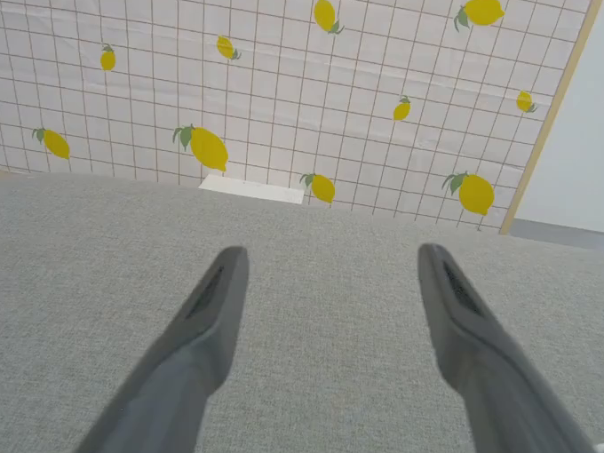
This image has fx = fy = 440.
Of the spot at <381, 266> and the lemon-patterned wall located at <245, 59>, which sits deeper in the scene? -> My answer is the lemon-patterned wall located at <245, 59>.
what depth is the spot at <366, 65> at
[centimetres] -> Close to 84.5 cm.
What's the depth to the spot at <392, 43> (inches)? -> Depth: 32.3 in.
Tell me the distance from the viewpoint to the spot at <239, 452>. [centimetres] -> The camera is 21.3 cm from the spot at <239, 452>.
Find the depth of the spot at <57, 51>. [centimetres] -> I'd estimate 88.5 cm.
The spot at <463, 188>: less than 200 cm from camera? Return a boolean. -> true
